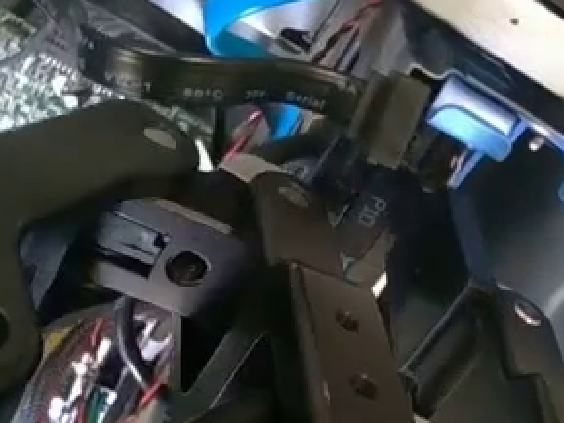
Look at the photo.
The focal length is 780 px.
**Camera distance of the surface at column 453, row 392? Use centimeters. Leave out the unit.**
11.7

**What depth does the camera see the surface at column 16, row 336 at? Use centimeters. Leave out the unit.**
7.3

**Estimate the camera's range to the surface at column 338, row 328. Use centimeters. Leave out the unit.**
9.1

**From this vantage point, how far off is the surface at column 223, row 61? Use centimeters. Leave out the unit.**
11.3

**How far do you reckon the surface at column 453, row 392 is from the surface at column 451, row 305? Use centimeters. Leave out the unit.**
1.6

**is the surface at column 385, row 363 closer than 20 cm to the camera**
yes

